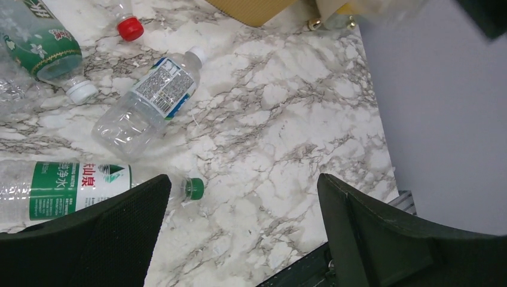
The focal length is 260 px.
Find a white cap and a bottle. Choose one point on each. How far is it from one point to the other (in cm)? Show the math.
White cap: at (83, 91), depth ≈ 30.1 cm
Bottle: at (134, 121), depth ≈ 31.4 cm
Difference in the image plane ≈ 6.5 cm
Depth difference = 31.4 - 30.1 = 1.3 cm
Total distance = √(difference in the image plane² + depth difference²) = √(6.5² + 1.3²) = 6.6 cm
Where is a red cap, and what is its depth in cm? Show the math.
Position in the image: (131, 30)
Opposite edges: (120, 34), (141, 24)
Size in pixels = √((141 - 120)² + (34 - 24)²) = 23 px
True size ≈ 3.1 cm
Depth = focal length × true size / size in pixels = 260 × 3.1 / 23 = 35.0 cm
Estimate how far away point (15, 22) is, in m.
0.26
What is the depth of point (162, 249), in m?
0.37
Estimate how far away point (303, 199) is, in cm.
54.0
